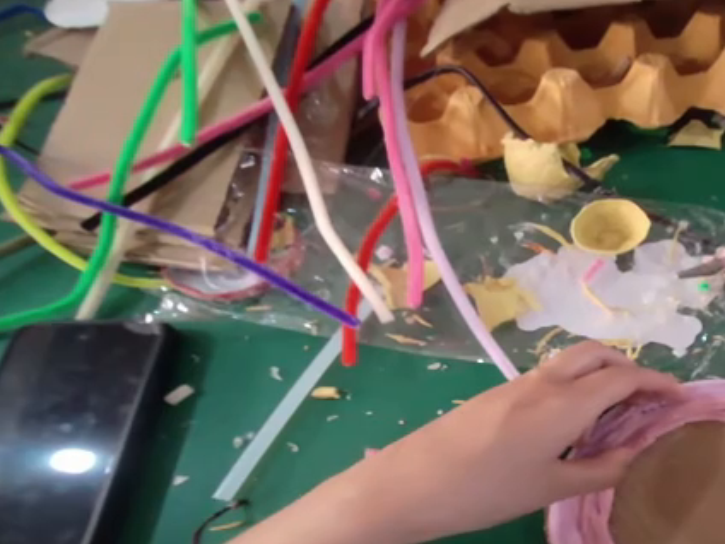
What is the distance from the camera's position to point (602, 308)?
9.74 inches

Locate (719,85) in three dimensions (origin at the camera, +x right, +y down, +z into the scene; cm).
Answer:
(19.1, -13.8, 29.9)

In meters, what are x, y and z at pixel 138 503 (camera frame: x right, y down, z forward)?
(-0.097, 0.133, 0.257)

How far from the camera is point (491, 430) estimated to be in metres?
0.162

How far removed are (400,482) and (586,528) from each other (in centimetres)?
8.5

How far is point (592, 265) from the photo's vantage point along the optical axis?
0.261 m

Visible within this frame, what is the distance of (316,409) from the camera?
0.261 meters

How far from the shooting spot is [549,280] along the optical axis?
27.1 cm

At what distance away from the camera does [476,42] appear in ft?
1.302

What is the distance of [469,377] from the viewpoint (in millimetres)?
253

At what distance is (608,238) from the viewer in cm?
26.7

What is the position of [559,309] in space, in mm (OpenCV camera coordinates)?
(92, 19, 258)

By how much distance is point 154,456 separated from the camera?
27.2cm
